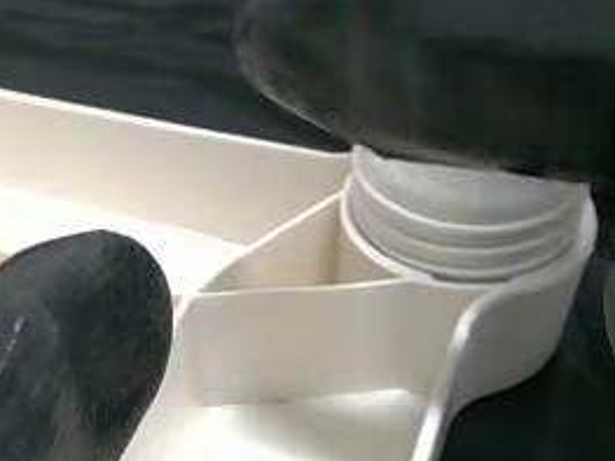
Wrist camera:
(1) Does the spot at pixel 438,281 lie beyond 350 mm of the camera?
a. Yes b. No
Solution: b.
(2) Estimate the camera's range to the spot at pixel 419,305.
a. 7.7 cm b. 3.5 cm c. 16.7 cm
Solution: c.
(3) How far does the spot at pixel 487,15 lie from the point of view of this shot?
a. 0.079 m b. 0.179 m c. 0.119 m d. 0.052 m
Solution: c.
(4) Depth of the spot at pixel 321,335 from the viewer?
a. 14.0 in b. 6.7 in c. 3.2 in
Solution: b.
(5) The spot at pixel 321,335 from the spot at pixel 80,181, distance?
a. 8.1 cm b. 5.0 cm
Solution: a.
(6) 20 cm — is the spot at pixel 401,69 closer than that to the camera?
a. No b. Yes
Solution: b.
